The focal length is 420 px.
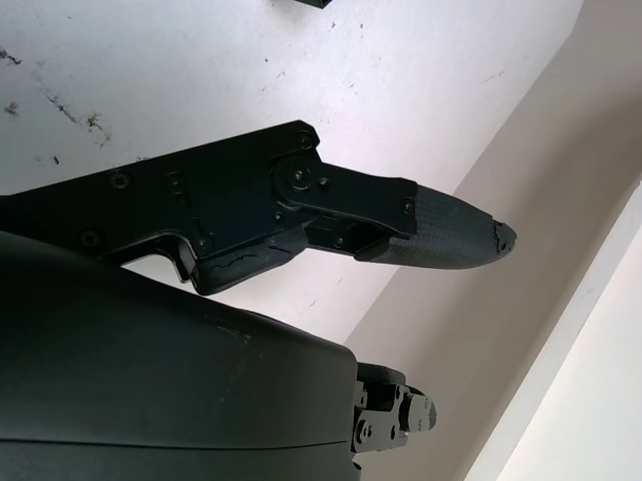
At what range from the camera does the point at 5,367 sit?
1.79 inches

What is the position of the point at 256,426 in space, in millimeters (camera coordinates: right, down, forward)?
(-11, 32, 71)

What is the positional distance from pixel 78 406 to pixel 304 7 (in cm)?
18.9

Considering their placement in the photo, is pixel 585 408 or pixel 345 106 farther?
pixel 585 408

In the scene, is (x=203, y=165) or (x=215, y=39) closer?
(x=203, y=165)

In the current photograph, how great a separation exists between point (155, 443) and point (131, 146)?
12.7 centimetres

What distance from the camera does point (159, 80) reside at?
0.153 m

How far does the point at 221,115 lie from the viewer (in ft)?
0.596

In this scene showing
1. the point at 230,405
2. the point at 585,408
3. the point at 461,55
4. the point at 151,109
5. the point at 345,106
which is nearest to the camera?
the point at 230,405

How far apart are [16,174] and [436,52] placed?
0.287 meters

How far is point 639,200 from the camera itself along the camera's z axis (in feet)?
1.713

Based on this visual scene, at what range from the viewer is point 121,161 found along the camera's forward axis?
156mm

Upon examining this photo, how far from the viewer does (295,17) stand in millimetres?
188

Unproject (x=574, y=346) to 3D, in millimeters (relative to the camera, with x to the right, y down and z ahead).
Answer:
(283, 118, 453)

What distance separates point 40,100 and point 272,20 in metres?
0.098

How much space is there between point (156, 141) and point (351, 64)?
126 mm

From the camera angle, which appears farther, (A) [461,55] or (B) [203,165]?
(A) [461,55]

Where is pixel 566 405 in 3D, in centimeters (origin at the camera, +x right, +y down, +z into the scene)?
(29.2, 19.6, 48.2)

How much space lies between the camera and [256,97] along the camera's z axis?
0.192m

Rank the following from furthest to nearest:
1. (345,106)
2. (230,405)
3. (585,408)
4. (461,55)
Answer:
(585,408)
(461,55)
(345,106)
(230,405)

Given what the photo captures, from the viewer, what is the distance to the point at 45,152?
13.5 cm

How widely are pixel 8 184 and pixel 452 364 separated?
51.9 cm

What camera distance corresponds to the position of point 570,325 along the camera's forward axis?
45.4 cm
